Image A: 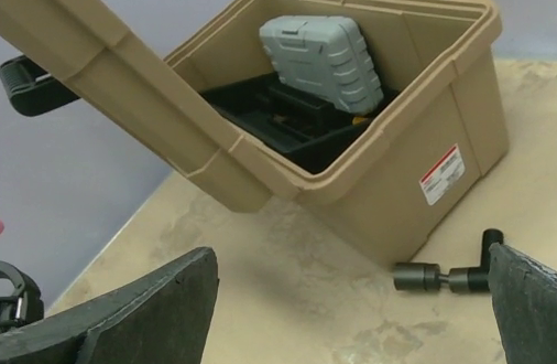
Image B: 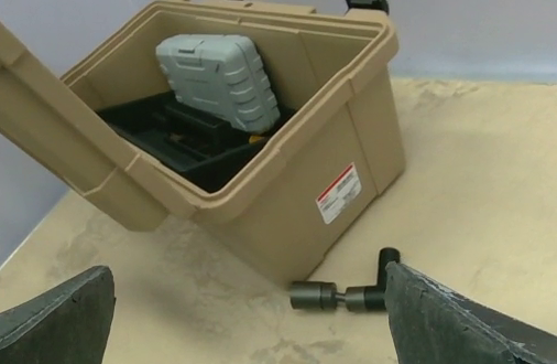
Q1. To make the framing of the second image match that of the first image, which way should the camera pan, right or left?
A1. Left

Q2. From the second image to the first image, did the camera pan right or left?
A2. Left

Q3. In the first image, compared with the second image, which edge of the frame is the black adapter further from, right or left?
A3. Left

